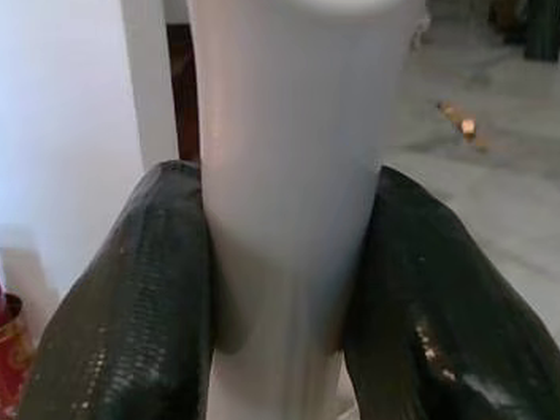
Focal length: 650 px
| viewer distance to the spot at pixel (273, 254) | 2.9 in |
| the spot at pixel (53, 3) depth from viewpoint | 32.3 in |
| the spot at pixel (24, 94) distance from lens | 35.3 in |
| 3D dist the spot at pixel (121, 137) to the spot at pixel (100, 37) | 5.8 in |
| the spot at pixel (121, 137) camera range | 35.7 in |
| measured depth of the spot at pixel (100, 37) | 32.8 in |
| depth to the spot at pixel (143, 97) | 35.1 in |
